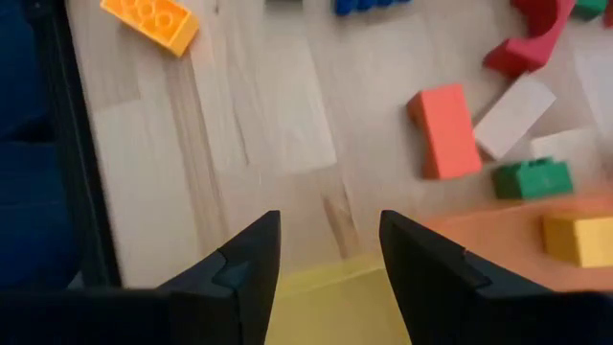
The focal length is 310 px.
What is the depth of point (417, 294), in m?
0.084
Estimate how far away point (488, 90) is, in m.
0.234
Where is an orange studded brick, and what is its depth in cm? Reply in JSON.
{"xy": [149, 22], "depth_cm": 23.0}
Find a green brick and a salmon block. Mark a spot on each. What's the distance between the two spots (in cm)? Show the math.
Green brick: pixel (533, 179), depth ≈ 19.9 cm
Salmon block: pixel (447, 128), depth ≈ 20.6 cm
Difference across the image ≈ 6.3 cm
Depth difference = 20.6 - 19.9 = 0.7 cm
Straight-line distance = √(difference across the image² + depth difference²) = √(6.3² + 0.7²) = 6.3 cm
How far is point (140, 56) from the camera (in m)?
0.253
